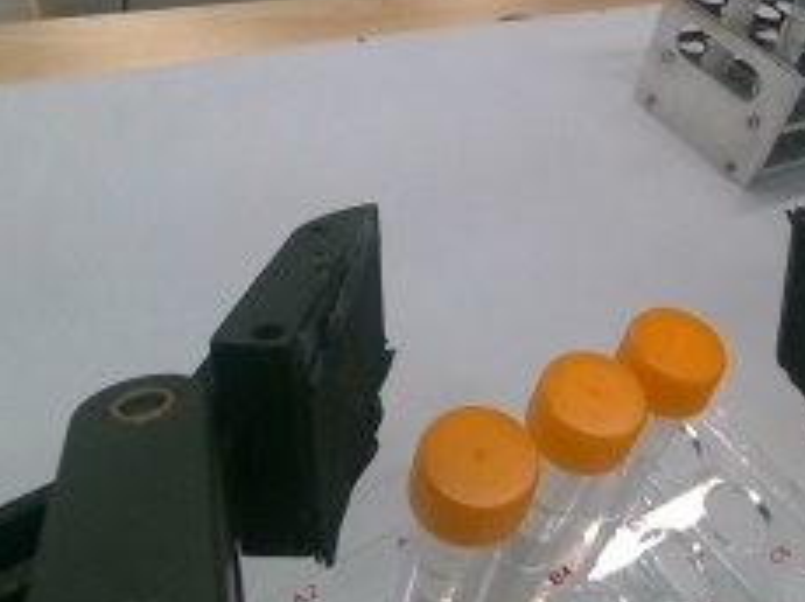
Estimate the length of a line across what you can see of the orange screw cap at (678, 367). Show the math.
Physical size ≈ 2.0 cm
Edge pixels: (625, 340), (716, 386)
Size in pixels = √((716 − 625)² + (386 − 340)²) = 102 px
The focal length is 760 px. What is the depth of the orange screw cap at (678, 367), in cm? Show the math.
Distance = focal length × physical size ÷ size in pixels = 760 × 2.0 ÷ 102 = 14.9 cm
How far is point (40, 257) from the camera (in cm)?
29.5
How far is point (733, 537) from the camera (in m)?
0.183
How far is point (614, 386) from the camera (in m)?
0.140
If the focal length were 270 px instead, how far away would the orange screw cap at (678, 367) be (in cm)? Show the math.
Distance = focal length × physical size ÷ size in pixels = 270 × 2.0 ÷ 102 = 5.3 cm
